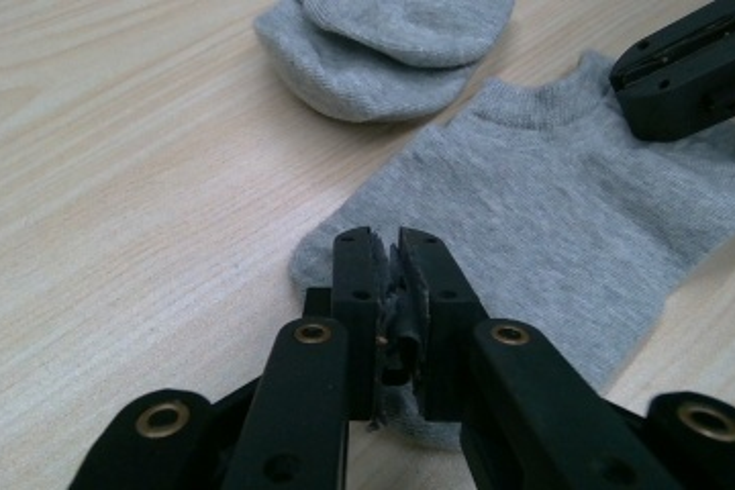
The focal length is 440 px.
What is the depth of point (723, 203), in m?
0.123
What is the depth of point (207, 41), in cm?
16.4
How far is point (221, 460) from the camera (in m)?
0.059
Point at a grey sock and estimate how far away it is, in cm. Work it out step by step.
Location: (570, 227)
Edges: (429, 128), (648, 328)
Apparent size = sqrt((648 - 429)^2 + (328 - 128)^2) = 297 px
Physical size ≈ 8.2 cm
Distance from the camera = focal length * physical size / apparent size = 440 * 8.2 / 297 = 12.1 cm
